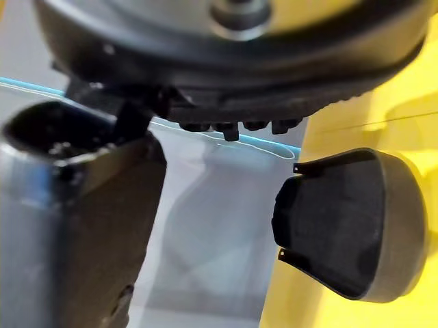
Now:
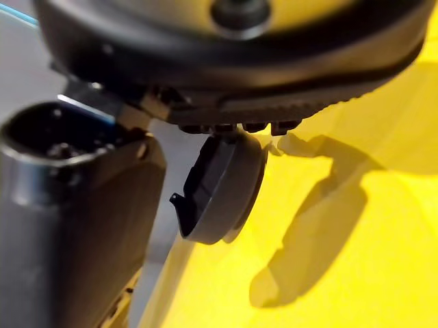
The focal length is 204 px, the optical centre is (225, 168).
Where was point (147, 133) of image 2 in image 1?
on the gripper
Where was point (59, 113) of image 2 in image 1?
on the gripper
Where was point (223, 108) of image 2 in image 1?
on the gripper
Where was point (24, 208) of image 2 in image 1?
moved
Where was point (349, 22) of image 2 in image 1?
on the gripper
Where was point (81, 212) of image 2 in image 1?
on the gripper
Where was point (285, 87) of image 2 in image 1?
on the gripper
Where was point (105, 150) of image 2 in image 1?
on the gripper
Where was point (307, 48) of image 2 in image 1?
on the gripper
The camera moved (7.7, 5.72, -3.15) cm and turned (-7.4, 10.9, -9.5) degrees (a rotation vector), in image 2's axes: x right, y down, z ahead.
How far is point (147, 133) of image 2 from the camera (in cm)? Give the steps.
Same point in image 1: it moves with the camera, so can't triangulate
Estimated depth ≈ 6.2 cm
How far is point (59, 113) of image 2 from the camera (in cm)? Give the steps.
Same point in image 1: it moves with the camera, so can't triangulate
Estimated depth ≈ 4.8 cm
